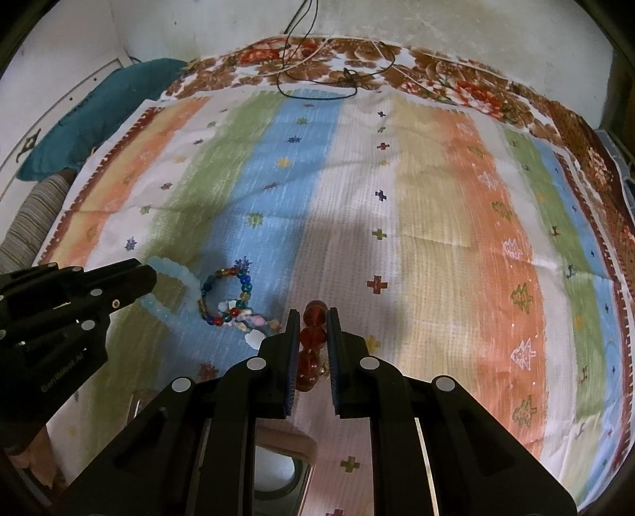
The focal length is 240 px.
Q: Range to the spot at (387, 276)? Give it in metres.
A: 0.234
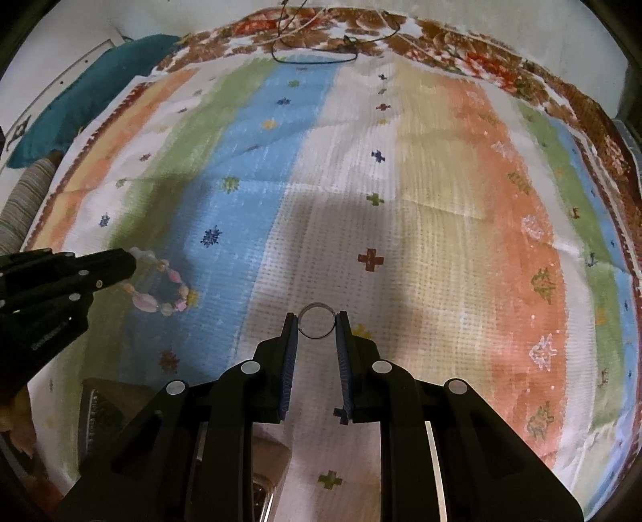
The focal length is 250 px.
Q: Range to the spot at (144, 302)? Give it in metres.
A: 0.181
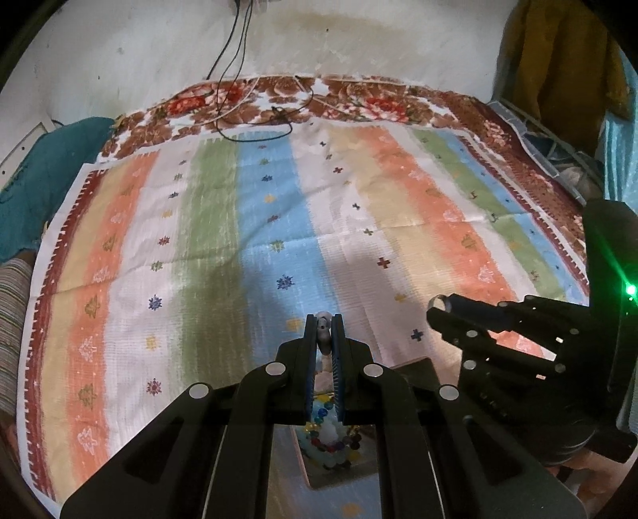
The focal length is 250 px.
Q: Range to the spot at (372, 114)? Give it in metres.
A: 0.671
